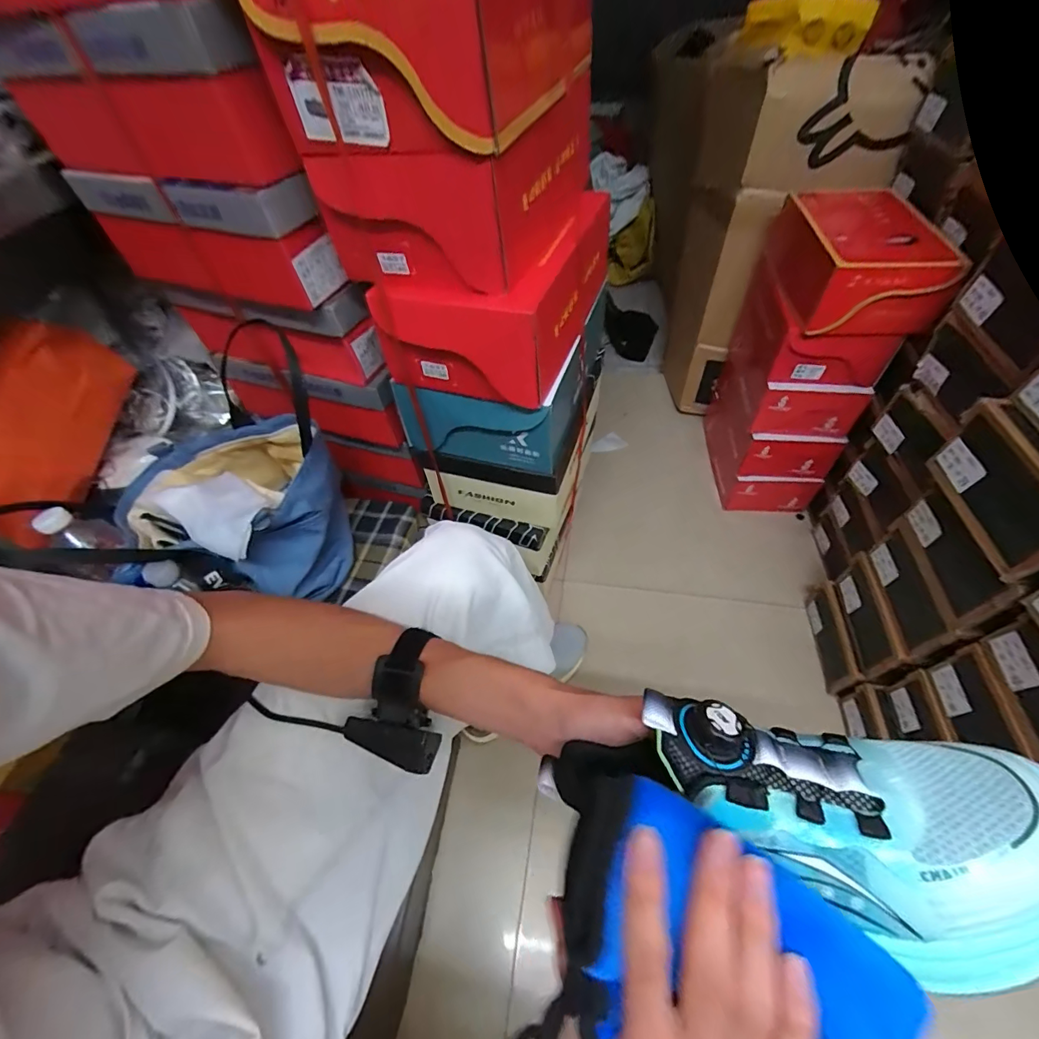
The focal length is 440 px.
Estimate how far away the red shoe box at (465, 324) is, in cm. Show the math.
Edge pixels: (385, 363), (607, 263)
True size ≈ 29.9 cm
Size in pixels = √((607 - 385)² + (363 - 263)²) = 243 px
Distance from the camera = focal length · true size / size in pixels = 440 · 29.9 / 243 = 54.1 cm
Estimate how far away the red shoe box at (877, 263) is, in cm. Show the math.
Edge pixels: (760, 262), (969, 262)
True size ≈ 36.5 cm
Size in pixels = 969 - 760 = 209 px
Distance from the camera = focal length · true size / size in pixels = 440 · 36.5 / 209 = 76.8 cm
